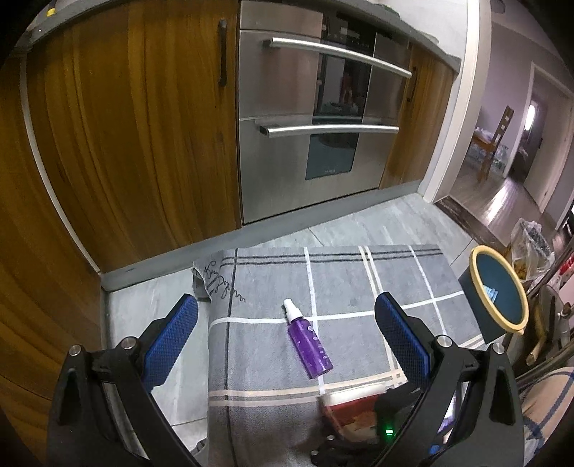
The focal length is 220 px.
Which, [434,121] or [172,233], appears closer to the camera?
[172,233]

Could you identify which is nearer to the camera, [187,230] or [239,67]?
[239,67]

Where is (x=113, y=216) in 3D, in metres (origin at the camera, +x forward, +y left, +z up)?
(0.408, 0.403, 0.045)

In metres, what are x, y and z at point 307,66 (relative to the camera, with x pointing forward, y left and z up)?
(0.399, -0.054, 0.390)

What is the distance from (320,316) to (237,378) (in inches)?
6.25

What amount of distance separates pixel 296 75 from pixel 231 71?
0.15 meters

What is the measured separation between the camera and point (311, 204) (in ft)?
2.45

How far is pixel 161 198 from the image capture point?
1.494 ft

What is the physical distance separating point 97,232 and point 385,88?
91.2cm

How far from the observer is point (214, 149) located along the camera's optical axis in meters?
0.45

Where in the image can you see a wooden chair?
(496, 139)

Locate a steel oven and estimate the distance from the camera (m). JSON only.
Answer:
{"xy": [316, 119], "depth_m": 0.515}

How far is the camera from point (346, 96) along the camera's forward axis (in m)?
0.50

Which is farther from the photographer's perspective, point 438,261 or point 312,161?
point 312,161

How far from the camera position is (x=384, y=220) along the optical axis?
0.88 meters

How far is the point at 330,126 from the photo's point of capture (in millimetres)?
509

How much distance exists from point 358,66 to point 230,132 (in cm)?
39.3

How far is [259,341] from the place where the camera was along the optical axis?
293mm

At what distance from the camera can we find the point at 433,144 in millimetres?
864
